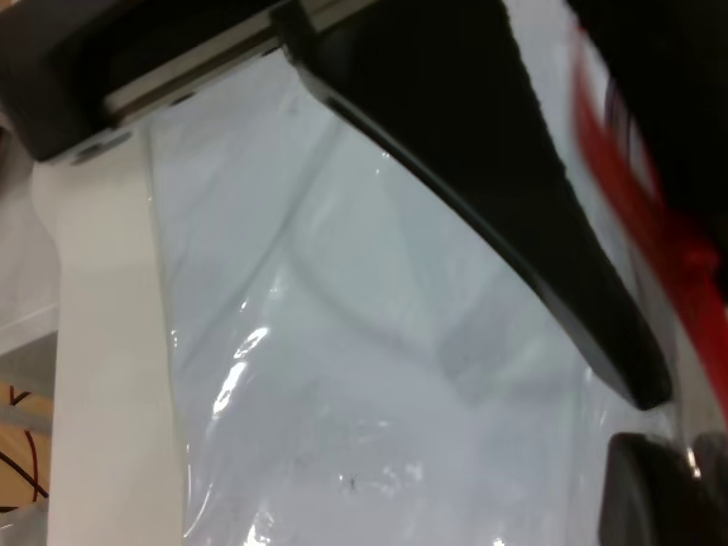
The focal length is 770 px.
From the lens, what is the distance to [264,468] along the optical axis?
27.9 cm

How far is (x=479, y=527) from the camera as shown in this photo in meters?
0.230

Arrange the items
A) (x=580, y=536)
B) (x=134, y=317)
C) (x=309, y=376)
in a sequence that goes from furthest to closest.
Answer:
(x=134, y=317) > (x=309, y=376) > (x=580, y=536)

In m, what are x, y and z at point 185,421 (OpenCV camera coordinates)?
(-0.071, 0.059, 0.306)

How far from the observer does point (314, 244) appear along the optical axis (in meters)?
0.309

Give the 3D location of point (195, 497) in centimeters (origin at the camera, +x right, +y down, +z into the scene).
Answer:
(-6.3, 8.4, 28.9)

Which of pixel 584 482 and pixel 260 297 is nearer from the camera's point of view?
pixel 584 482

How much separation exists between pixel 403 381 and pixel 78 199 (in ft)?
0.742

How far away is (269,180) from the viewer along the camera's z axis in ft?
1.102

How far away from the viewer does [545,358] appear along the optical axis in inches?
9.52

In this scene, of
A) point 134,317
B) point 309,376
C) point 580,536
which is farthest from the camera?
point 134,317

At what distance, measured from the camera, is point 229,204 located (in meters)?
0.343

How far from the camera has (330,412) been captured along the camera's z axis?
274mm

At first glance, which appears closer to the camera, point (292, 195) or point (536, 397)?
point (536, 397)

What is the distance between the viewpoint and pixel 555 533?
0.218m

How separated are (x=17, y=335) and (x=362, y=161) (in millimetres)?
742

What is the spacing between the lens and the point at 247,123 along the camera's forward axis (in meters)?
0.358

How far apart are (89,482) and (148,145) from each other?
0.166 meters

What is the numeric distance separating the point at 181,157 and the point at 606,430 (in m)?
0.239

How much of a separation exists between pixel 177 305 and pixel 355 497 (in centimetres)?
12.6

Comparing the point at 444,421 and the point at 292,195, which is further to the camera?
the point at 292,195

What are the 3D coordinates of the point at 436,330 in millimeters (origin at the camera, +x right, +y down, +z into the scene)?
(25, 20, 265)

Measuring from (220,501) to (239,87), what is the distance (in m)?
0.195
